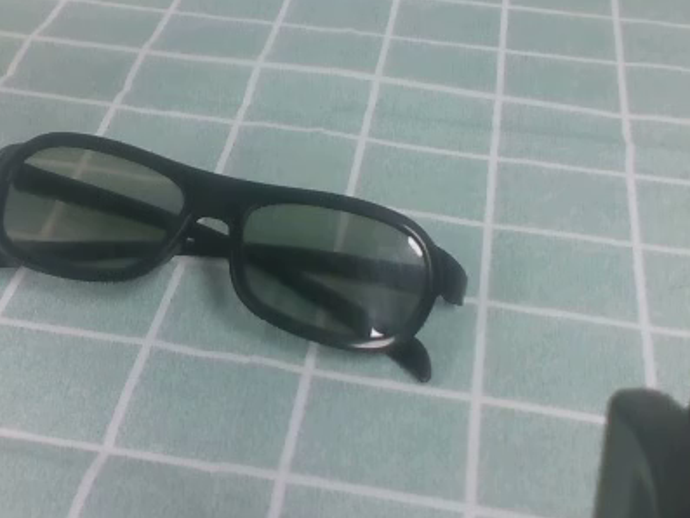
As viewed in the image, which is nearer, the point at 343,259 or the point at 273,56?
the point at 343,259

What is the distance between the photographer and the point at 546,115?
0.429 metres

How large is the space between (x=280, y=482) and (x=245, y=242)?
0.081 metres

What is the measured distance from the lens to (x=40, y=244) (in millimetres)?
341

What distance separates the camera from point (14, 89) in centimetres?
41.9

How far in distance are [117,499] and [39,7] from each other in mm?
281

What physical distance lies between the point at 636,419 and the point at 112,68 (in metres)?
0.366

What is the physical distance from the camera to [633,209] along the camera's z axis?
0.384m

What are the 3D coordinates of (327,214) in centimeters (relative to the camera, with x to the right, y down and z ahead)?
(-0.5, -1.4, 33.1)

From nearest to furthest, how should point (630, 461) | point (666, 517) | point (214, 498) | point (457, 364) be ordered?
point (666, 517)
point (630, 461)
point (214, 498)
point (457, 364)

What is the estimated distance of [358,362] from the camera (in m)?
0.315

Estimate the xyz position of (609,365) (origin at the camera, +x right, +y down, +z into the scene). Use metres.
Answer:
(0.079, 0.032, 0.322)

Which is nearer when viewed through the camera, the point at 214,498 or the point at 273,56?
the point at 214,498

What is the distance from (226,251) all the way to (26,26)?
7.19 inches

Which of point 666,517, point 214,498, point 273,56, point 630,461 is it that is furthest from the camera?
point 273,56

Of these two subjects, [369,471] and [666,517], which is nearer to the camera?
[666,517]

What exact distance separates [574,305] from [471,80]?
0.140 m

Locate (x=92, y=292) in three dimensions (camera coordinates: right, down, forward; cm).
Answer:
(-8.0, 1.1, 33.0)

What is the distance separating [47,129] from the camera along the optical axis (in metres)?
0.399

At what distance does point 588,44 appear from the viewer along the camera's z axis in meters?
0.478

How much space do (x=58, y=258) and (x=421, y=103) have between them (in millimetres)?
168

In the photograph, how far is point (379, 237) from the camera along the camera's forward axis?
32.7 centimetres

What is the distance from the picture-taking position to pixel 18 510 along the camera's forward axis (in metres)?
0.265
